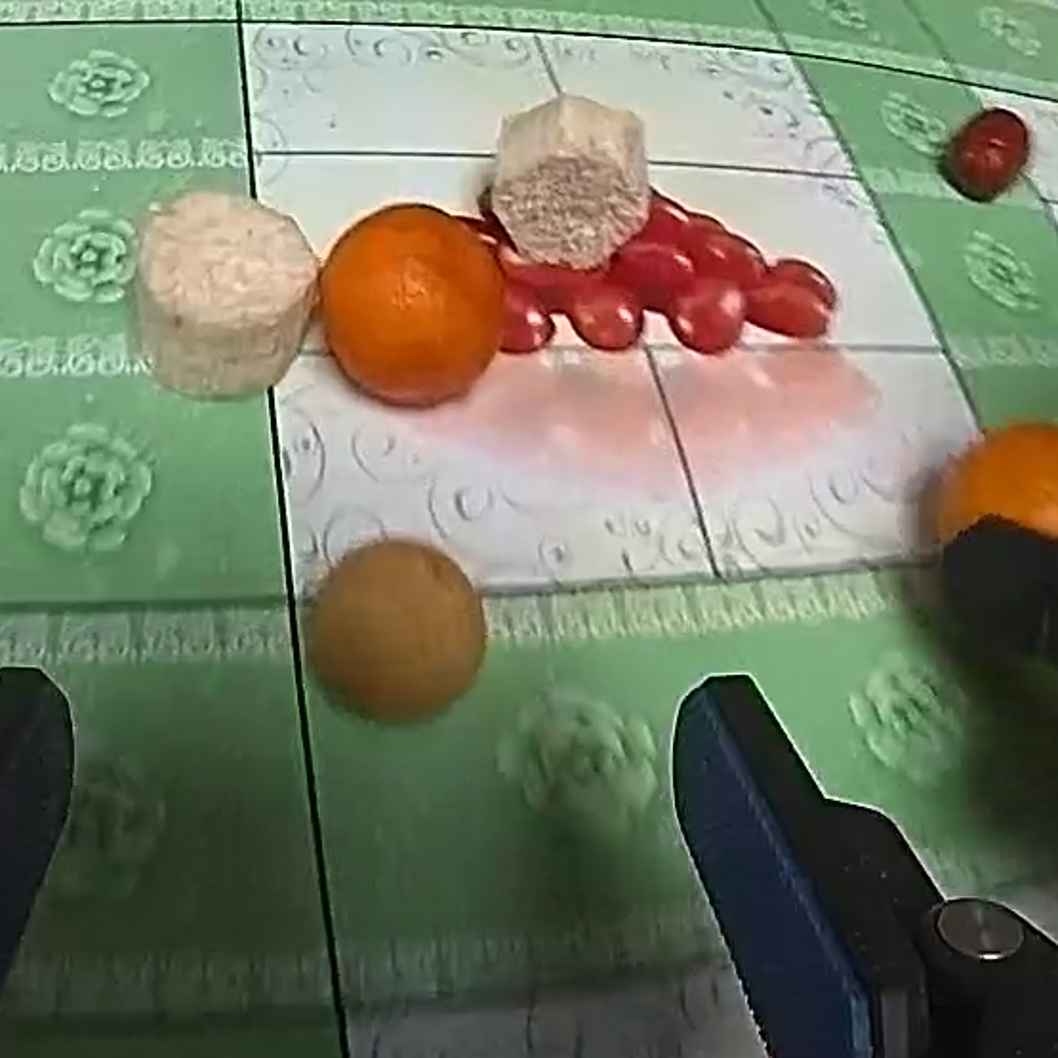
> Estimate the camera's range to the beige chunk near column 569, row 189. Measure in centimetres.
Maybe 20.4 centimetres.
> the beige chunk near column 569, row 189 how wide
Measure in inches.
1.1 inches wide.
